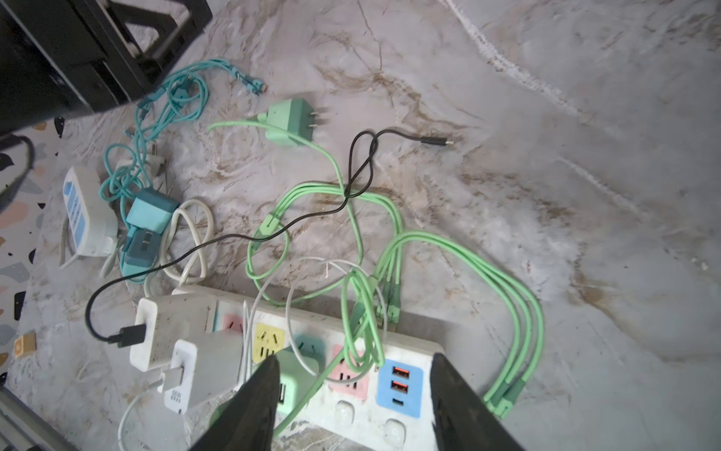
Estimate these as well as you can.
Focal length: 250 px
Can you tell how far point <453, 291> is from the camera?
approximately 21.7 centimeters
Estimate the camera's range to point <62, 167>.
approximately 48.3 centimeters
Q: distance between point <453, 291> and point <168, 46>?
approximately 26.2 centimeters
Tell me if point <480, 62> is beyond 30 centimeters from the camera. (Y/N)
N
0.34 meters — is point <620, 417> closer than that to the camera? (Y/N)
Y
